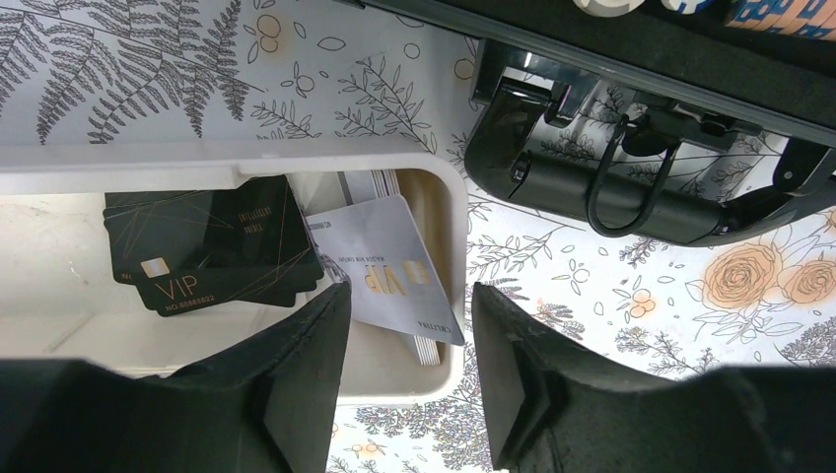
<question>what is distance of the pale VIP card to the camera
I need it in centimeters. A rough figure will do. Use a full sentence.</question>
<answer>As far as I can tell, the pale VIP card is 15 cm from the camera.</answer>
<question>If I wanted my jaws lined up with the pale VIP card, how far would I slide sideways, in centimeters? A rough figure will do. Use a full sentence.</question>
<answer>The side offset from the fingertips to the pale VIP card works out to 2 cm to the left.</answer>
